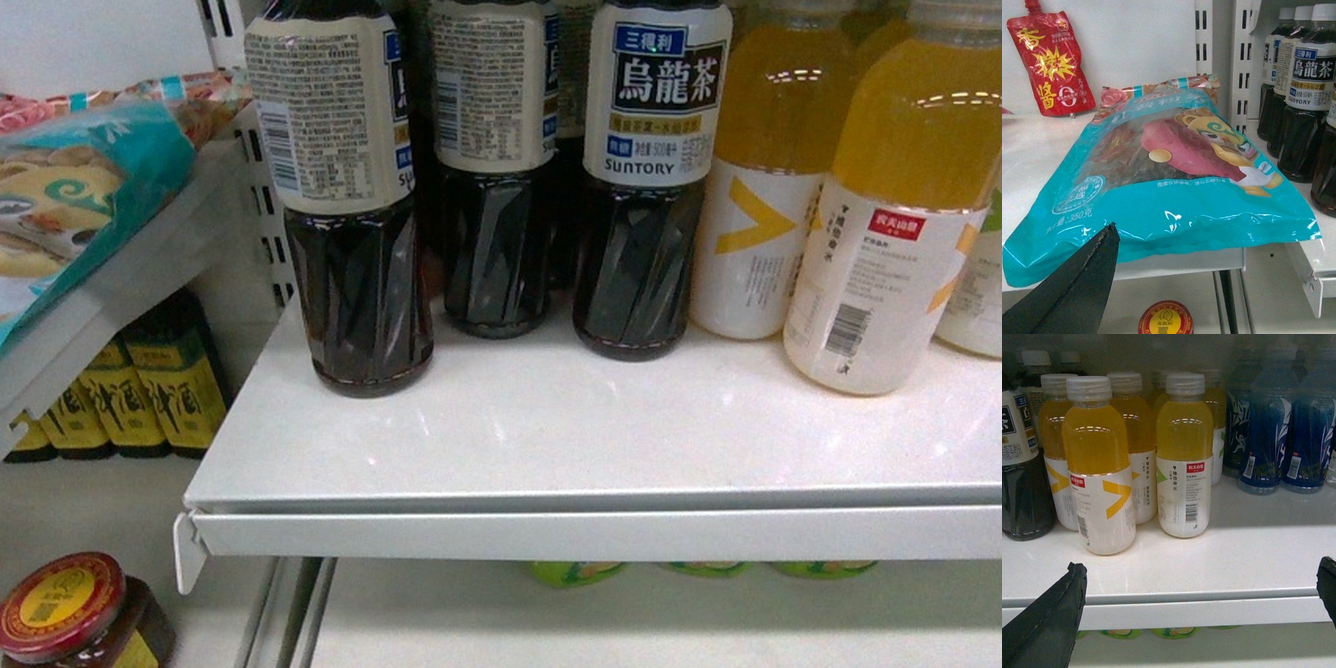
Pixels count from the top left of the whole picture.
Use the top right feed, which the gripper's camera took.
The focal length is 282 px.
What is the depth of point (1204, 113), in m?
0.32
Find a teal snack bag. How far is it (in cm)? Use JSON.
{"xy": [1172, 187], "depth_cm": 20.6}
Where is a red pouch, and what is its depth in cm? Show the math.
Location: (1046, 63)
Edges: (1025, 68), (1079, 46)
Size in pixels = √((1079 − 1025)² + (68 − 46)²) = 58 px
Actual size ≈ 9.2 cm
Depth = focal length × actual size ÷ size in pixels = 282 × 9.2 ÷ 58 = 44.7 cm
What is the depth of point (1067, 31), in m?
0.42
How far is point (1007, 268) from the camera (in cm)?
18.0
